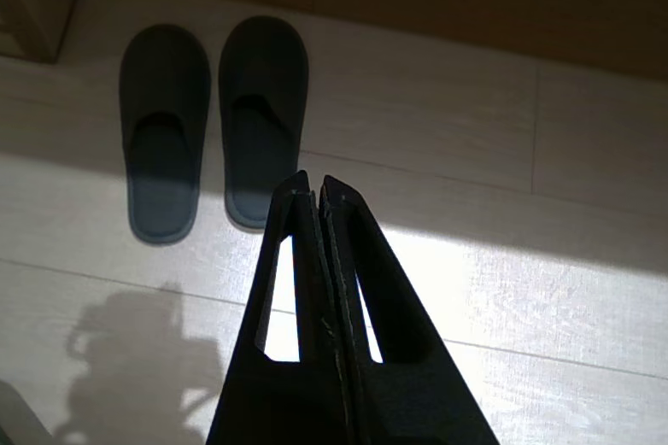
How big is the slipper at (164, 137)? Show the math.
Real size ~ 26.9 cm
Opposite edges: (164, 25), (164, 242)
Size in the image = 242 - 25 = 217 px
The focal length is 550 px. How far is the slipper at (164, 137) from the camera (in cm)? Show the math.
Distance = focal length * real size / size in the image = 550 * 26.9 / 217 = 68.2 cm
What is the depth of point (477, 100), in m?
0.706
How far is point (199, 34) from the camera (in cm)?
70.4
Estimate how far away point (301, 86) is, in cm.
67.7
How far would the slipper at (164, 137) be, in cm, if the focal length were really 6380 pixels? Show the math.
Distance = focal length * real size / size in the image = 6380 * 26.9 / 217 = 790.9 cm
